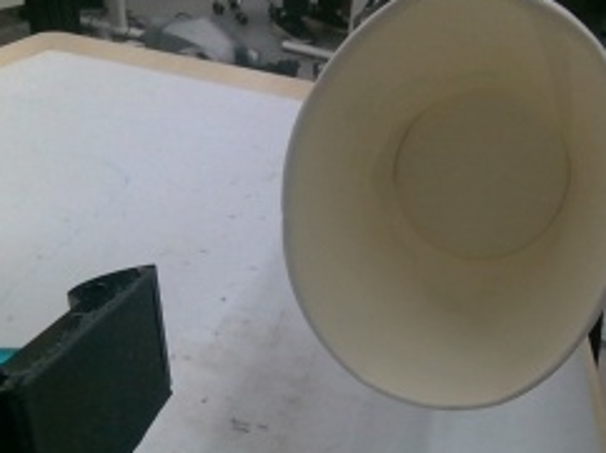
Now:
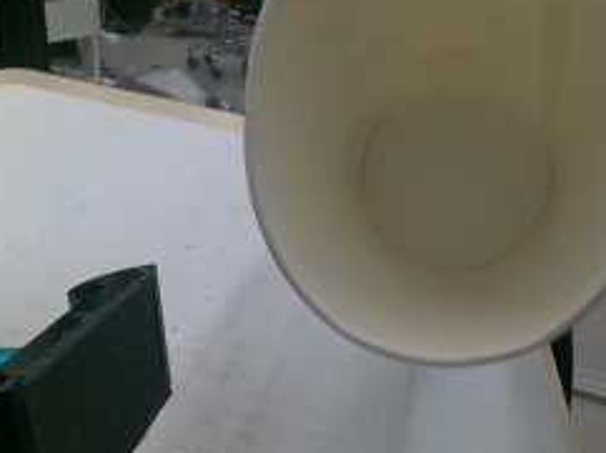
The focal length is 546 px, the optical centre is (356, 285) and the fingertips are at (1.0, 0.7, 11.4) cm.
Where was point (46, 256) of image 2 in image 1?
[101, 229]
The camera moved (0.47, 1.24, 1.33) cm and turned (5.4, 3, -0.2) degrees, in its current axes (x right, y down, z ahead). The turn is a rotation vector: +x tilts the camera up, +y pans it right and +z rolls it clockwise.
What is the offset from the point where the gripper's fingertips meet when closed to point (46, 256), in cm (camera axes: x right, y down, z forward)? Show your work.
In image 1: (101, 229)
Lens distortion: small
Corrected for the turn = (101, 229) rotated by (-5.4, -3, 0.2) degrees = (67, 279)
Disparity in y = 279 - 256 = 23 px
Pixels from centre = 279 - 285 = -6 px
Depth = (focal length * move down - pixels from centre * move ahead) / disparity = (546 * 1.24 - (-6) * 1.33) / 23 = (677.04 - (-7.98)) / 23 = 685.02 / 23 = 29.8 cm
Right of the camera ~ -17.1 cm
Down from the camera ~ -1.6 cm
Offset = (right, down, depth) - fingertips = (-17.1, -1.6, 29.8) - (1.0, 0.7, 11.4) = (-18.1, -2.3, 18.4) cm
Between the fingers? no
